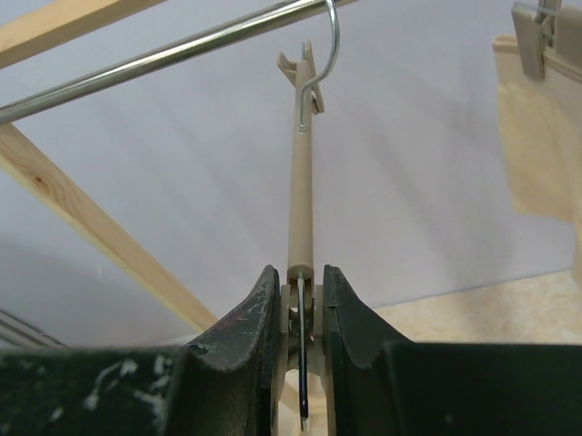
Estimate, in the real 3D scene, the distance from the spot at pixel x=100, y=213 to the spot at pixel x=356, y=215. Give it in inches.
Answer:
13 inches
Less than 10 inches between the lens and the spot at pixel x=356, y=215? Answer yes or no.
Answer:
no
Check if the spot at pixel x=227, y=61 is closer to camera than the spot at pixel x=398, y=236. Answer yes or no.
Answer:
yes
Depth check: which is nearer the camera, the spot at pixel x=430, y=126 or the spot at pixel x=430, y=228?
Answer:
the spot at pixel x=430, y=126
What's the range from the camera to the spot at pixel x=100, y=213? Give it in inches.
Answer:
13 inches
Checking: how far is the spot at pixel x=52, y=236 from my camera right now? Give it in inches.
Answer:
24 inches
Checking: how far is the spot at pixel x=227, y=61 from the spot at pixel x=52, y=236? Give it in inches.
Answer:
16 inches
